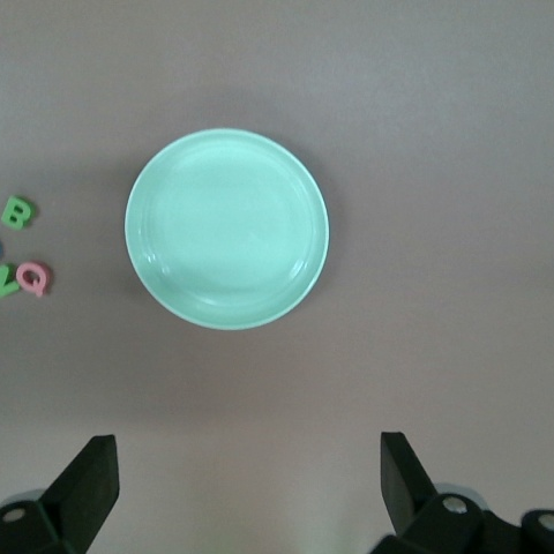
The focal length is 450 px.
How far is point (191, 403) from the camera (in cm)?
52.6
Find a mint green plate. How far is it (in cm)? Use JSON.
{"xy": [227, 230], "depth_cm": 45.5}
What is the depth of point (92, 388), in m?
0.522
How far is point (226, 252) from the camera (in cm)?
46.2
